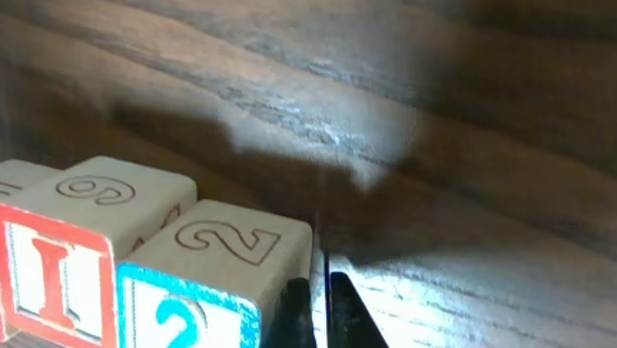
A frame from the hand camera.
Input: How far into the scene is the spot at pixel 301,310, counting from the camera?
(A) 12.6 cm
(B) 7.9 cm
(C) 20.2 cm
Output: (B) 7.9 cm
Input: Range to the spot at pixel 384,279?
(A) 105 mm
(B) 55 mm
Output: (A) 105 mm
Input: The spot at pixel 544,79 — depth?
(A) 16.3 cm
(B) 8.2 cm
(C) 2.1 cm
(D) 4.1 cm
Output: (B) 8.2 cm
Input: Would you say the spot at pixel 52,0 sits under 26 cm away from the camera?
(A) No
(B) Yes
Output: (B) Yes
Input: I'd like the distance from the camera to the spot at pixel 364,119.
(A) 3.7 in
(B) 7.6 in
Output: (A) 3.7 in
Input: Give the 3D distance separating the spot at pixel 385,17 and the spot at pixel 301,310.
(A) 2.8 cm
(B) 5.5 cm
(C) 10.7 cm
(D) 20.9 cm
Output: (B) 5.5 cm
